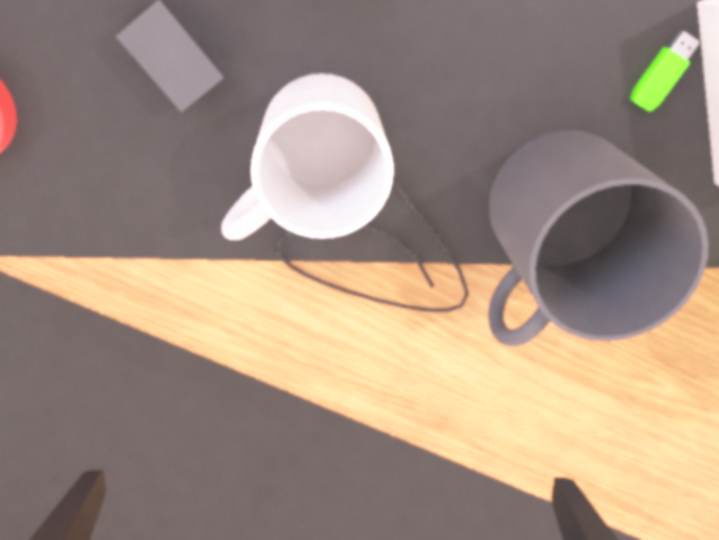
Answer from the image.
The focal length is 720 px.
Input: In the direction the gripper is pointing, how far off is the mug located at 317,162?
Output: 31.4 cm
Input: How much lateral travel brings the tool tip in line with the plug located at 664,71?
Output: 19.1 cm right
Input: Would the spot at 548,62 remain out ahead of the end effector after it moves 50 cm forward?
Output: no
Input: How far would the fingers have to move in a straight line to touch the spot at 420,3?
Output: 32.8 cm
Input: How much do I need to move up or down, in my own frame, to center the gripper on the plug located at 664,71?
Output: 2.3 cm up
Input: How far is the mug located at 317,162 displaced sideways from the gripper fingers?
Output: 1.2 cm left
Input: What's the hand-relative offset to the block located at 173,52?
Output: 8.7 cm left, 3.8 cm up, 28.5 cm forward
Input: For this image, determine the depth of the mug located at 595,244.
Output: 46.3 cm
